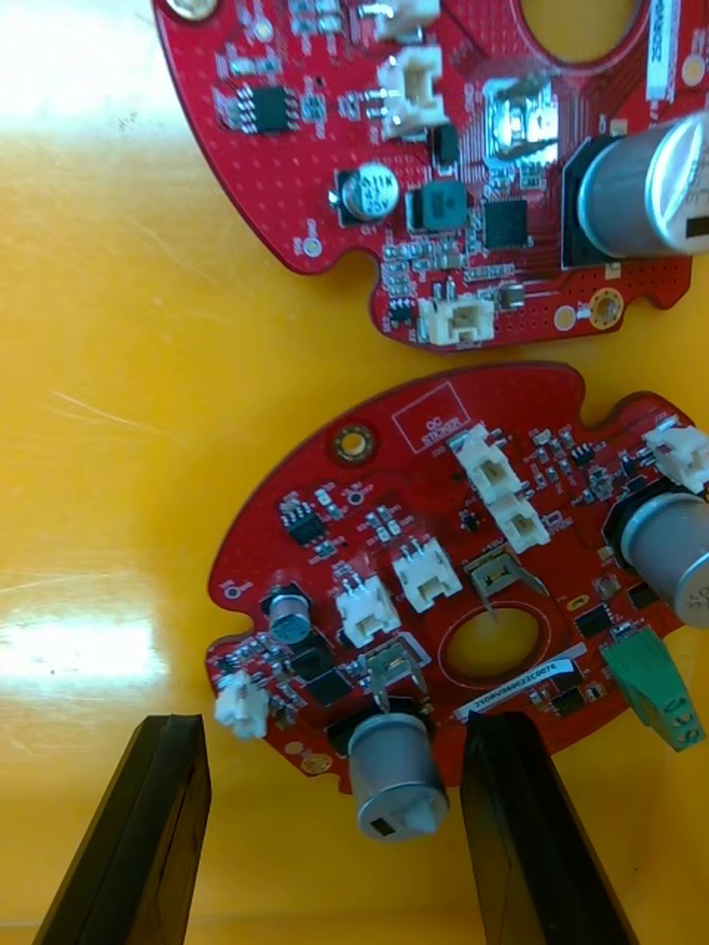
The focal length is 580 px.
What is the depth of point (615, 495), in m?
0.10
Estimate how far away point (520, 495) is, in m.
0.09
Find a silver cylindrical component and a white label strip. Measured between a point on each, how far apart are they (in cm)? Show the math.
Silver cylindrical component: at (395, 778), depth: about 9.7 cm
White label strip: at (663, 37), depth: about 7.8 cm
Difference across the image: about 11.7 cm
Depth difference = 9.7 - 7.8 = 1.9 cm
Distance = sqrt(difference across the image^2 + depth difference^2) = sqrt(11.7^2 + 1.9^2) = 11.9 cm
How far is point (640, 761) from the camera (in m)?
0.12
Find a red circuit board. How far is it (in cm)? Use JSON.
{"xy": [406, 461], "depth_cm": 8.8}
